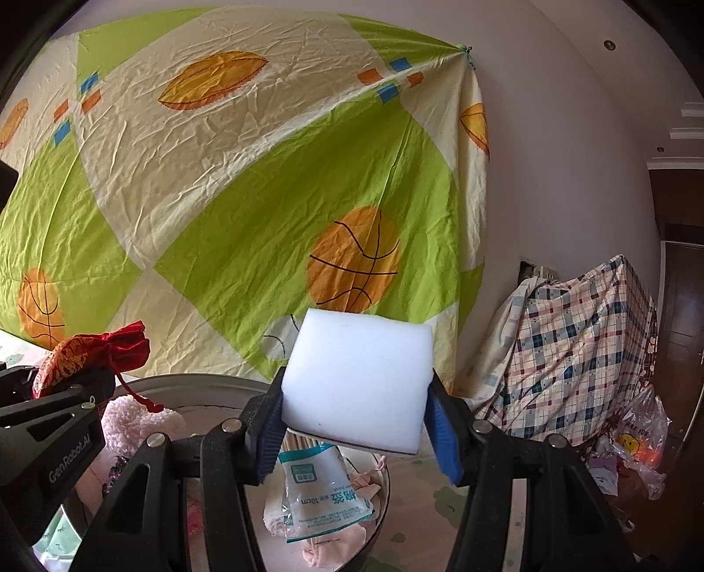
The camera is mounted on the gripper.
How far should the jaws open to grab the white foam block in millimetres? Roughly is fine.
About 54 mm
Which one's nearer, the white foam block or the basketball-print sheet seen at (223, 173)?
The white foam block
